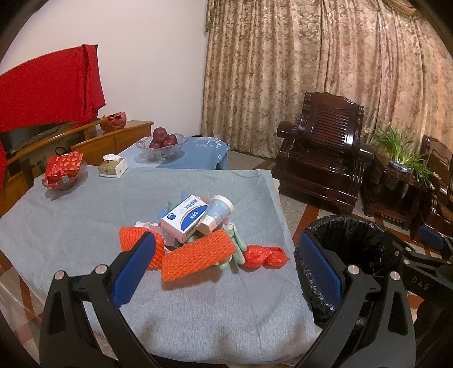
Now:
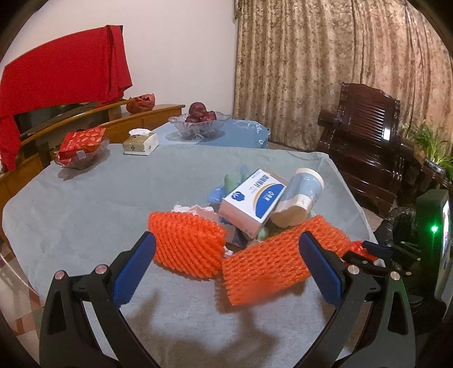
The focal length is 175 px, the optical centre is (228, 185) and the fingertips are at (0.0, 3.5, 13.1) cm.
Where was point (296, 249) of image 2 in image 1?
[200, 249]
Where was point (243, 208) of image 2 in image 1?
[173, 224]
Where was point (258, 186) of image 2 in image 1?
[187, 208]
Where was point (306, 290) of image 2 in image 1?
[221, 279]
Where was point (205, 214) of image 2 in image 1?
[153, 228]
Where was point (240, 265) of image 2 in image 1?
[171, 258]
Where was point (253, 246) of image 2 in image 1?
[179, 248]
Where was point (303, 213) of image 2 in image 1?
[207, 227]
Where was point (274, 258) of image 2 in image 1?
[188, 255]
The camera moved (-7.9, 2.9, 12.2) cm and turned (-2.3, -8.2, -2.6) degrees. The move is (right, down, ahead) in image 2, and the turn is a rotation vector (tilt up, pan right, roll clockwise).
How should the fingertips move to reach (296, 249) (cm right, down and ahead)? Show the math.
Match in image 1: (200, 249)
Lens distortion: too large to triangulate
Estimated depth ≈ 15.8 cm
Right of the camera ≈ 6.9 cm
Down from the camera ≈ 6.4 cm
Offset = (right, down, depth) − fingertips = (6.9, 6.4, 15.8) − (0.0, 3.5, 13.1) = (6.9, 2.9, 2.7) cm
If I closed now, would that point be between the fingertips? no
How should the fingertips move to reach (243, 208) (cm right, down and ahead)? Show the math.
Match in image 1: (173, 224)
Lens distortion: too large to triangulate
Estimated depth ≈ 20.1 cm
Right of the camera = (x − centre x) × depth ÷ focal length = (243 − 228) × 20.1 ÷ 175 = 1.7 cm
Down from the camera = (y − centre y) × depth ÷ focal length = (208 − 185) × 20.1 ÷ 175 = 2.6 cm
Offset = (right, down, depth) − fingertips = (1.7, 2.6, 20.1) − (0.0, 3.5, 13.1) = (1.7, -0.9, 7.0) cm
If I closed now, would that point be between the fingertips? no
